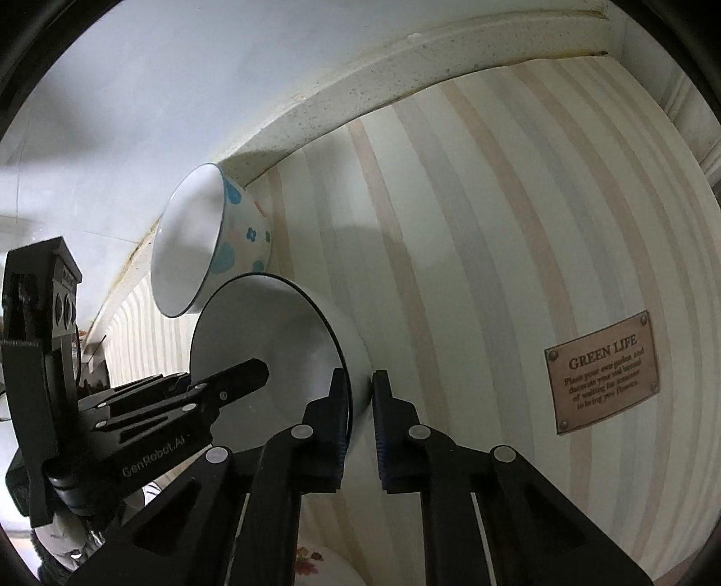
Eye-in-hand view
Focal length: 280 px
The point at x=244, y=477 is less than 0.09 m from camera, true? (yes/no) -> Yes
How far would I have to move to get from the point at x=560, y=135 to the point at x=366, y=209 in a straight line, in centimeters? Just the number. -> 13.6
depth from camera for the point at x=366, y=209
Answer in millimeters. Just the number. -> 164
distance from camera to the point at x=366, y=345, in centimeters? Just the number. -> 15.8
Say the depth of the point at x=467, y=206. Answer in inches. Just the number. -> 5.4
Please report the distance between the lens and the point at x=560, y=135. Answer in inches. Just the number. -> 4.4
